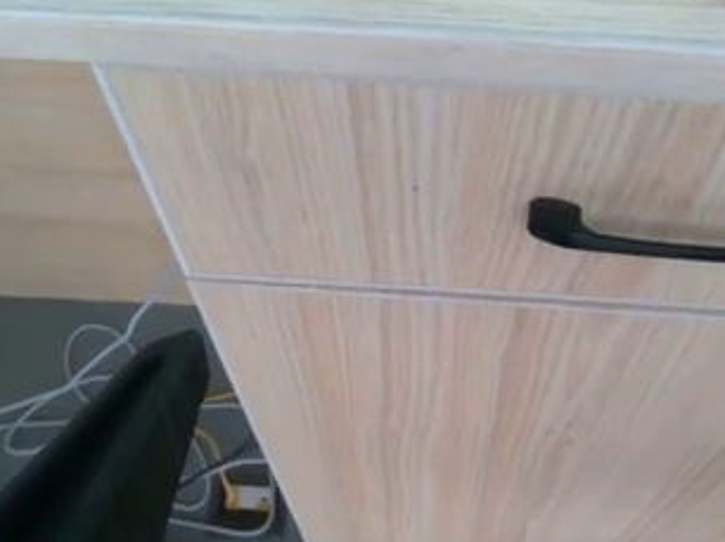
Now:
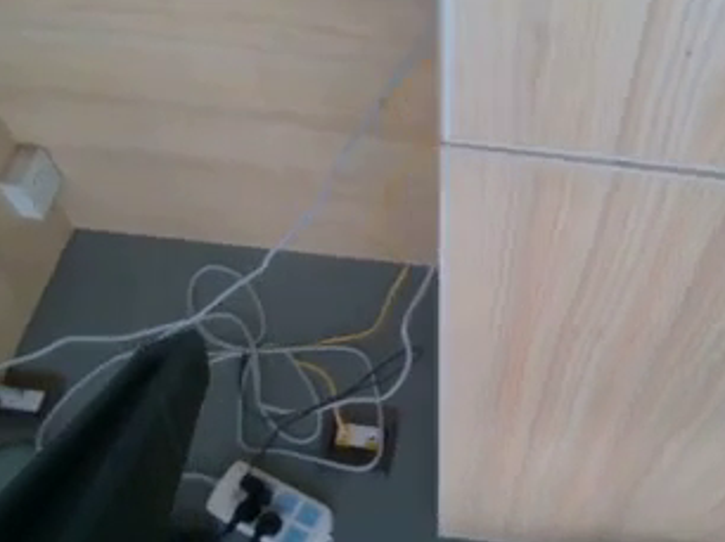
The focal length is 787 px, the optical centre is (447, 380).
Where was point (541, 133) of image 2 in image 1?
[287, 266]
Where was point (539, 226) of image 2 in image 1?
[320, 345]
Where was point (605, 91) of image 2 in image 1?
[339, 226]
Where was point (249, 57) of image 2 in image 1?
[90, 119]
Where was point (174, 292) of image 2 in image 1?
[48, 356]
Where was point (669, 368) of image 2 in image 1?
[505, 459]
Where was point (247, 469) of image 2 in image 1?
out of view
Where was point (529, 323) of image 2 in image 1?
[346, 427]
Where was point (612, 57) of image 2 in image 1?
[334, 196]
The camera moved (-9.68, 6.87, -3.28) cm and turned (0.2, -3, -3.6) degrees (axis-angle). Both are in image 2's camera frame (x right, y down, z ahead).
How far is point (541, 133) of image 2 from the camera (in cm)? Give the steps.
Match in image 1: (287, 266)
Lens distortion: small
Without the rotation = (287, 266) rotated by (-0.2, 3, 3.6) degrees = (337, 261)
Parallax in x = 337 − 541 = -204 px
Pixels from centre = 337 − 447 = -110 px
Depth = (focal length × move right − pixels from centre × move ahead) ÷ parallax = (787 × (-9.68) − (-110) × (-3.28)) ÷ (-204) = (-7618.16 − 360.8) ÷ (-204) = -7978.96 ÷ (-204) = 39.1 cm
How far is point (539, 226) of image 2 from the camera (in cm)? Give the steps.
Match in image 1: (320, 345)
Lens distortion: small
Without the rotation = (320, 345) rotated by (-0.2, 3, 3.6) degrees = (364, 341)
Parallax in x = 364 − 539 = -175 px
Pixels from centre = 364 − 447 = -83 px
Depth = (focal length × move right − pixels from centre × move ahead) ÷ parallax = (787 × (-9.68) − (-83) × (-3.28)) ÷ (-175) = (-7618.16 − 272.24) ÷ (-175) = -7890.4 ÷ (-175) = 45.1 cm
